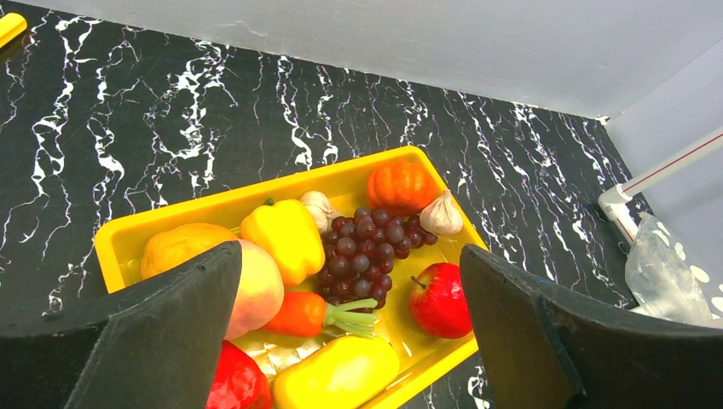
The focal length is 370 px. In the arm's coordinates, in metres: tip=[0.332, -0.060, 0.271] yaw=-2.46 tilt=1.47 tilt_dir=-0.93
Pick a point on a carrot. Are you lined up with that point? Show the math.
Carrot: at (304, 314)
Going straight down, the gripper lands at: (258, 363)
Error right in the image ≈ 0.029 m
Error up in the image ≈ 0.036 m
Image right, in the arm's axes = (cos(yaw), sin(yaw)) = (cos(-2.46), sin(-2.46)) = (-0.777, -0.630)
Image up, in the arm's axes = (-sin(yaw), cos(yaw)) = (0.630, -0.777)
Move = error right * image right + error up * image up = 0.029 * (-0.777, -0.630) + 0.036 * (0.630, -0.777) = (0.000, -0.046) m
Goal = tip + move = (0.332, -0.060) + (0.000, -0.046) = (0.332, -0.106) m
Length of the move = sqrt(0.000^2 + (-0.046)^2) = 0.046 m
Lined up (within 0.02 m)? 0.046 >= 0.02, so no
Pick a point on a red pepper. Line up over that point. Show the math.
Red pepper: at (240, 387)
Going straight down, the gripper lands at: (258, 363)
Error right in the image ≈ -0.020 m
Error up in the image ≈ -0.029 m
Image right, in the arm's axes = (cos(yaw), sin(yaw)) = (cos(-2.46), sin(-2.46)) = (-0.777, -0.630)
Image up, in the arm's axes = (-sin(yaw), cos(yaw)) = (0.630, -0.777)
Move = error right * image right + error up * image up = -0.020 * (-0.777, -0.630) + (-0.029) * (0.630, -0.777) = (-0.003, 0.035) m
Goal = tip + move = (0.332, -0.060) + (-0.003, 0.035) = (0.329, -0.025) m
Length of the move = sqrt((-0.003)^2 + 0.035^2) = 0.035 m
Lined up already (within 0.02 m)? 0.035 >= 0.02, so no
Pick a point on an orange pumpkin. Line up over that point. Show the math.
Orange pumpkin: at (400, 183)
Going straight down, the gripper lands at: (258, 363)
Error right in the image ≈ 0.123 m
Error up in the image ≈ 0.190 m
Image right, in the arm's axes = (cos(yaw), sin(yaw)) = (cos(-2.46), sin(-2.46)) = (-0.777, -0.630)
Image up, in the arm's axes = (-sin(yaw), cos(yaw)) = (0.630, -0.777)
Move = error right * image right + error up * image up = 0.123 * (-0.777, -0.630) + 0.190 * (0.630, -0.777) = (0.024, -0.225) m
Goal = tip + move = (0.332, -0.060) + (0.024, -0.225) = (0.356, -0.285) m
Length of the move = sqrt(0.024^2 + (-0.225)^2) = 0.226 m
Lined up already (within 0.02 m)? 0.226 >= 0.02, so no
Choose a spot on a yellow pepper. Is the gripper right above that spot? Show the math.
Yellow pepper: at (280, 225)
Going straight down, the gripper lands at: (258, 363)
Error right in the image ≈ -0.006 m (as if seen from straight overhead; perspective puts the point's pixel right of the landing spot)
Error up in the image ≈ 0.112 m
Image right, in the arm's axes = (cos(yaw), sin(yaw)) = (cos(-2.46), sin(-2.46)) = (-0.777, -0.630)
Image up, in the arm's axes = (-sin(yaw), cos(yaw)) = (0.630, -0.777)
Move = error right * image right + error up * image up = -0.006 * (-0.777, -0.630) + 0.112 * (0.630, -0.777) = (0.075, -0.083) m
Goal = tip + move = (0.332, -0.060) + (0.075, -0.083) = (0.407, -0.143) m
Length of the move = sqrt(0.075^2 + (-0.083)^2) = 0.112 m
Lined up (within 0.02 m)? 0.112 >= 0.02, so no
